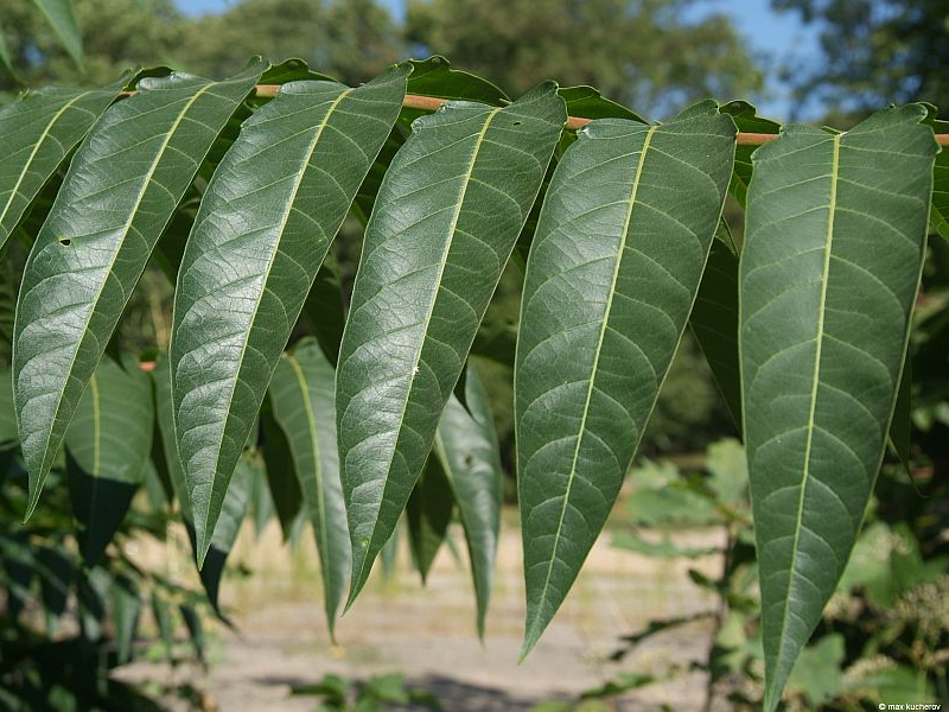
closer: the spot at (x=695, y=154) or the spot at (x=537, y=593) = spot at (x=537, y=593)
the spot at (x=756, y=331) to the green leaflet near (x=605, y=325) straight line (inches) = 1.2
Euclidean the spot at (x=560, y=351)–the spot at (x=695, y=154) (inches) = 2.8
